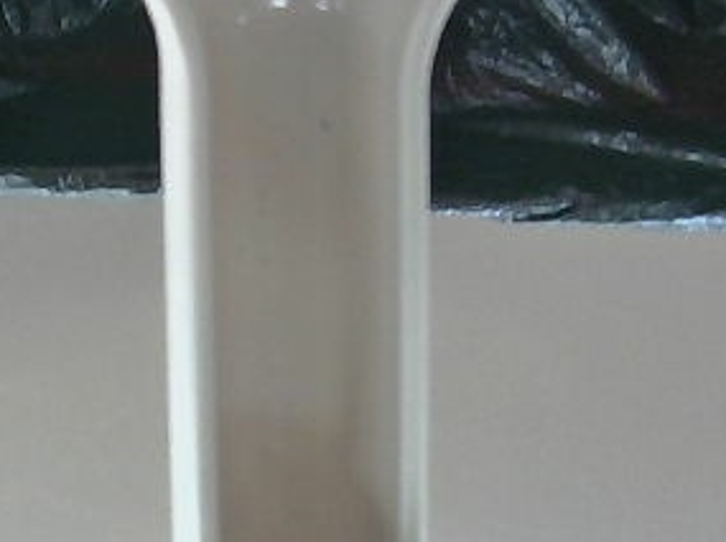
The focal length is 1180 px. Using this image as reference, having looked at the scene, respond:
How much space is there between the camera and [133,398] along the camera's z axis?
470 mm

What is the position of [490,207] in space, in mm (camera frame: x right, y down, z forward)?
(34, -17, 336)

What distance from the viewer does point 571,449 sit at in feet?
1.599

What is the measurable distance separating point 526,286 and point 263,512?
0.336 meters

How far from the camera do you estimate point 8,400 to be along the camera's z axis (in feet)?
1.524

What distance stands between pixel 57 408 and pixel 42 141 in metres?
0.166

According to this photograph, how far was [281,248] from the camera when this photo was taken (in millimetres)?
139

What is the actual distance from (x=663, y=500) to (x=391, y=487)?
382 millimetres

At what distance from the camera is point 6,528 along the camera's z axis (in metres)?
0.484

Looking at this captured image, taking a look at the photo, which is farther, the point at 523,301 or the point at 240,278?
the point at 523,301

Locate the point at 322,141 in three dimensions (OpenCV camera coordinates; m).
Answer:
(-0.005, -0.015, 0.139)

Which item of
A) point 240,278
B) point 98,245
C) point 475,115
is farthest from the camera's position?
point 98,245

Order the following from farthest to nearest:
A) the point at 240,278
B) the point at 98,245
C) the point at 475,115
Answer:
the point at 98,245
the point at 475,115
the point at 240,278

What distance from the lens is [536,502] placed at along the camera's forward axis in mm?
494

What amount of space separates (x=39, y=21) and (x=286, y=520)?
0.767 ft

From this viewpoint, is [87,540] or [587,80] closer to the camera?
[587,80]

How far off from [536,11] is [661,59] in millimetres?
37

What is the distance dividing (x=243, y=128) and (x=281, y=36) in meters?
0.011

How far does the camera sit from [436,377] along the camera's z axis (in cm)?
47.3

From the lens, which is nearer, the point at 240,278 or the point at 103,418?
the point at 240,278

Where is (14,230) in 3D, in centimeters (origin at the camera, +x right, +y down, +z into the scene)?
(-13.3, -1.6, 44.2)

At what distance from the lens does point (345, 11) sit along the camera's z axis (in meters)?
0.139

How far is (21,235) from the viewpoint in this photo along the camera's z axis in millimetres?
443
